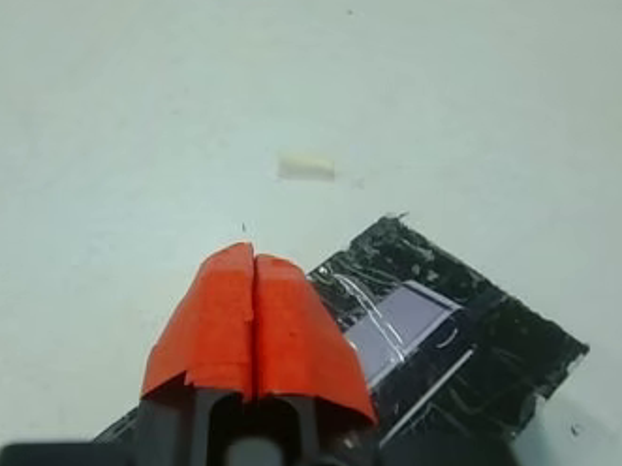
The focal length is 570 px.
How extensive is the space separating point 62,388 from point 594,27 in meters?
0.264

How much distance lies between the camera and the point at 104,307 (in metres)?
0.132

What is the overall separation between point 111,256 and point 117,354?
3.0 cm

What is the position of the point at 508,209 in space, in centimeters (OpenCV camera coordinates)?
(5.9, -0.6, 17.9)

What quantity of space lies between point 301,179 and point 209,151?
30mm

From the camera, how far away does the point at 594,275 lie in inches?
6.52

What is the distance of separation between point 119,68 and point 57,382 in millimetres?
122

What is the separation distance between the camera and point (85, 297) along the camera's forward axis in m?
0.133

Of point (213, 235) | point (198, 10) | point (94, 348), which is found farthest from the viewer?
point (198, 10)

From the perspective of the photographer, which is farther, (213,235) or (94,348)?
(213,235)

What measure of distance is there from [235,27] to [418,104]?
7.7cm

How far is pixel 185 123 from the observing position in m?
0.184

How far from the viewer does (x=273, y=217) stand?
162 millimetres

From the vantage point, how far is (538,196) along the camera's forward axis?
186 millimetres

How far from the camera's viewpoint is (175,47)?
0.213 meters

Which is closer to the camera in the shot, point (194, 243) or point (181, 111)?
point (194, 243)

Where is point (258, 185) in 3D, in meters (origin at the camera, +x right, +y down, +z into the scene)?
(-0.016, -0.014, 0.170)

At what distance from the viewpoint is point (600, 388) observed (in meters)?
0.139

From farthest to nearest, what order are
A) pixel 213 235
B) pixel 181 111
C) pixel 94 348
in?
1. pixel 181 111
2. pixel 213 235
3. pixel 94 348

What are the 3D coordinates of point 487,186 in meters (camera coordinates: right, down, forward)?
(0.054, -0.014, 0.185)

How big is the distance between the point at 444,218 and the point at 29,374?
12.0cm

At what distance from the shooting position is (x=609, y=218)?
0.184 m
